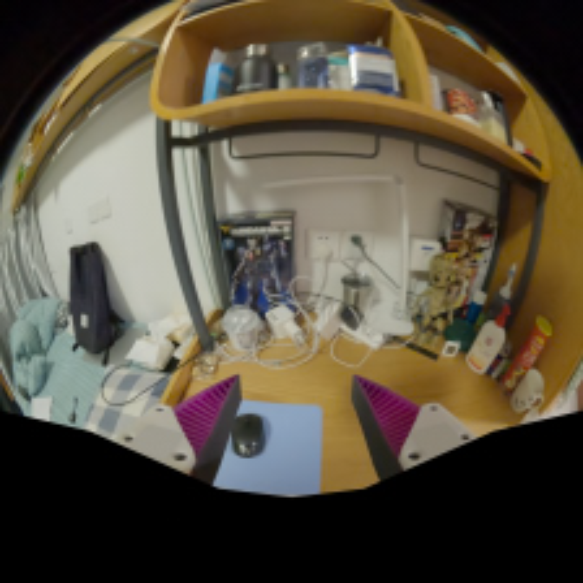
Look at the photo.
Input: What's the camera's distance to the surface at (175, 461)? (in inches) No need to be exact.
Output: approx. 2 in
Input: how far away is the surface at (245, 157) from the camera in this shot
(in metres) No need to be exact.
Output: approx. 0.40 m
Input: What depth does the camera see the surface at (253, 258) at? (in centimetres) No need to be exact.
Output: approx. 57 cm
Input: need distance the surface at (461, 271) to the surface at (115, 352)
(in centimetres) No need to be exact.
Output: approx. 129 cm
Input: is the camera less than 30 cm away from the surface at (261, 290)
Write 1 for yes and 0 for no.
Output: 0
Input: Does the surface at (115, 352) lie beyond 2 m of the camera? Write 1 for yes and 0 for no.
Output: 0
